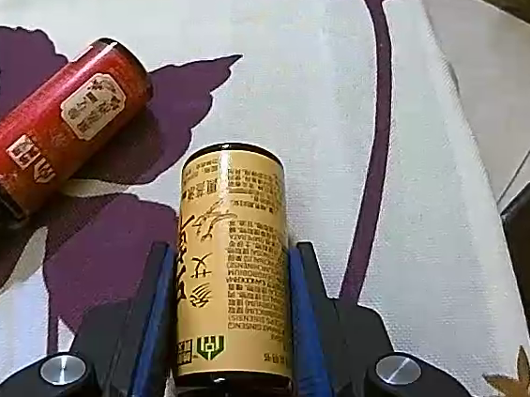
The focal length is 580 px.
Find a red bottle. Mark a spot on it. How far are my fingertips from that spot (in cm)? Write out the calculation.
Where the fingertips would meet: at (238, 279), depth ≈ 12.9 cm
Red bottle: at (68, 120), depth ≈ 14.5 cm
Ahead = object depth − fingertip depth = 14.5 − 12.9 = 1.6 cm
Right of the fingertips ≈ -4.4 cm
Down from the fingertips ≈ -3.6 cm
Total distance = √(ahead² + right² + down²) = √(1.6² + (-4.4)² + (-3.6)²) = 5.9 cm
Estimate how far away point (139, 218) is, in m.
0.147
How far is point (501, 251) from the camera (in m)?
0.131
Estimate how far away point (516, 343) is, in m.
0.115
